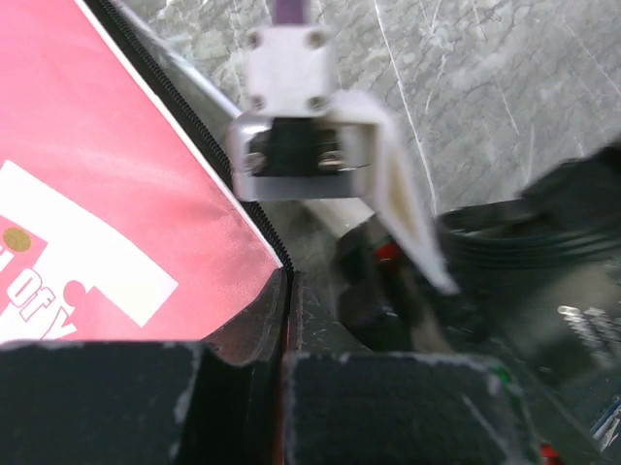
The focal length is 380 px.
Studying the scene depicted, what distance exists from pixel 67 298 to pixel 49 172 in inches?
2.56

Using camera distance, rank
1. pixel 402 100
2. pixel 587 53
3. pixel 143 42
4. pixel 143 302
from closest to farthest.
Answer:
1. pixel 143 302
2. pixel 143 42
3. pixel 402 100
4. pixel 587 53

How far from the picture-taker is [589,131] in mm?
276

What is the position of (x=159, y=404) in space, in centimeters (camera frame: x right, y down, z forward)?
(-1.2, 1.4, 3.1)

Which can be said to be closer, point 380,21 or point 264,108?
point 264,108

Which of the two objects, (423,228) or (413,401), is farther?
(423,228)

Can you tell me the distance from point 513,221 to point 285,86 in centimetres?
8.1

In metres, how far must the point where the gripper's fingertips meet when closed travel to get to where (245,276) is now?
0.060

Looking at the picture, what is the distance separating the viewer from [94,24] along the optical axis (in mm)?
195

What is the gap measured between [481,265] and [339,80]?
0.170 m

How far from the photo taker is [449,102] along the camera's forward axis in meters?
0.254

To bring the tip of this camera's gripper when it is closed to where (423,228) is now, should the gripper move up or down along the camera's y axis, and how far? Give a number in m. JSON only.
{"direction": "up", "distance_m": 0.020}

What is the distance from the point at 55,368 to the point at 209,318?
0.563ft

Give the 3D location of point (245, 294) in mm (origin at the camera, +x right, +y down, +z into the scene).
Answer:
(-34, 32, 201)

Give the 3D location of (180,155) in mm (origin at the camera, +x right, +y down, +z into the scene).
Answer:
(-68, -42, 202)

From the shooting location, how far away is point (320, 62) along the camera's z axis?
83mm

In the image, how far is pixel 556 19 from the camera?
0.282 metres

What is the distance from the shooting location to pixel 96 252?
0.194 meters

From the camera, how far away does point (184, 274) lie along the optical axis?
0.654 feet

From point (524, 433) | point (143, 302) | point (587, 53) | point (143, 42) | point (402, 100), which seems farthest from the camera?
point (587, 53)

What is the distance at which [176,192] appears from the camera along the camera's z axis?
20.1cm

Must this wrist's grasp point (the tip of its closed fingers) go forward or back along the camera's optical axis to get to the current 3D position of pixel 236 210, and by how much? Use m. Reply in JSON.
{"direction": "forward", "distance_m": 0.054}

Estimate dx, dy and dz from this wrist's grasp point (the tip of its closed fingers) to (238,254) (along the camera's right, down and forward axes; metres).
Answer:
(-0.032, -0.007, 0.053)

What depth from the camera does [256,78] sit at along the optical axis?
0.087 metres

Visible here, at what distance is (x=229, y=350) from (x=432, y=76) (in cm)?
24.3

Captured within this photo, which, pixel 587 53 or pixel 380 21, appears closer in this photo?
pixel 380 21

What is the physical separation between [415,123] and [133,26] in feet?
0.591
